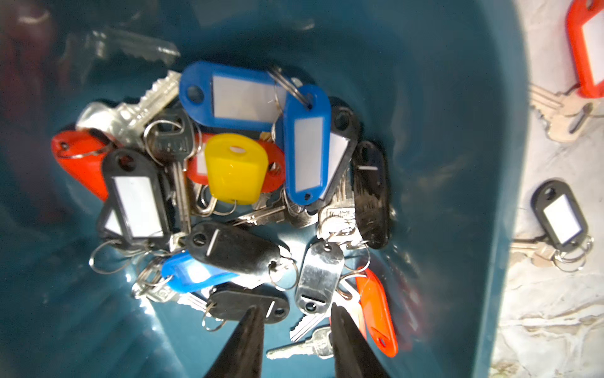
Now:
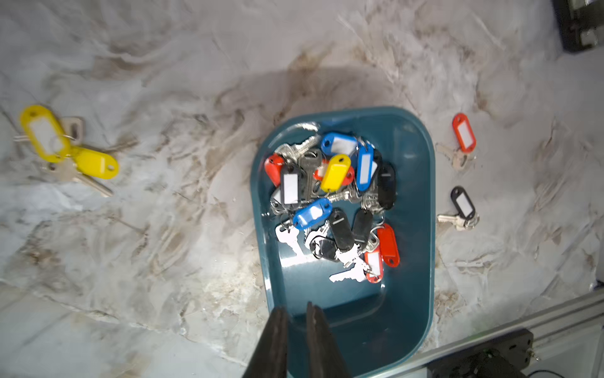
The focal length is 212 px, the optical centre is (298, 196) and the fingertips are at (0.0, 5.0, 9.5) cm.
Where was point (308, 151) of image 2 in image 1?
[158, 118]
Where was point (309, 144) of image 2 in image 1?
[158, 100]
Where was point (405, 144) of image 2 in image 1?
[423, 90]
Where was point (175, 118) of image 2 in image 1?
out of view
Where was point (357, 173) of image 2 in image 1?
[289, 165]
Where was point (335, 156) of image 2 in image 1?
[223, 134]
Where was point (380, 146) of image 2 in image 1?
[356, 94]
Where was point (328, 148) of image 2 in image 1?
[203, 108]
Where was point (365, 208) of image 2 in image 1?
[326, 237]
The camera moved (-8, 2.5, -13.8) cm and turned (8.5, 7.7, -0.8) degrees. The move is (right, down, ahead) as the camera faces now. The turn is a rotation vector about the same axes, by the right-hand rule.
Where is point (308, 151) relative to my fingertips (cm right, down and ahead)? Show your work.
Match in image 1: (158, 118)
Lens distortion: small
Corrected for the turn = (158, 118) rotated by (-8.5, -7.7, 0.8) degrees = (122, 144)
Parallax in x = 122 − 308 = -186 px
Pixels from centre = 122 − 298 = -176 px
Depth = (focal length × move right − pixels from centre × move ahead) ÷ parallax = (212 × (-8) − (-176) × (-13.8)) ÷ (-186) = (-1696 − 2428.8) ÷ (-186) = -4124.8 ÷ (-186) = 22.2 cm
Right of the camera ≈ 1.0 cm
Down from the camera ≈ -4.4 cm
Offset = (right, down, depth) − fingertips = (1.0, -4.4, 22.2) − (0.0, 5.0, 9.5) = (1.0, -9.4, 12.7) cm
Between the fingers? no
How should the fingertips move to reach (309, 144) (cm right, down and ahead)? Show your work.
Match in image 1: (158, 100)
Lens distortion: small
Corrected for the turn = (158, 100) rotated by (-8.5, -7.7, 0.8) degrees = (124, 126)
Parallax in x = 124 − 309 = -185 px
Pixels from centre = 124 − 298 = -174 px
Depth = (focal length × move right − pixels from centre × move ahead) ÷ parallax = (212 × (-8) − (-174) × (-13.8)) ÷ (-185) = (-1696 − 2401.2) ÷ (-185) = -4097.2 ÷ (-185) = 22.1 cm
Right of the camera ≈ 1.1 cm
Down from the camera ≈ -5.1 cm
Offset = (right, down, depth) − fingertips = (1.1, -5.1, 22.1) − (0.0, 5.0, 9.5) = (1.1, -10.1, 12.6) cm
Between the fingers? no
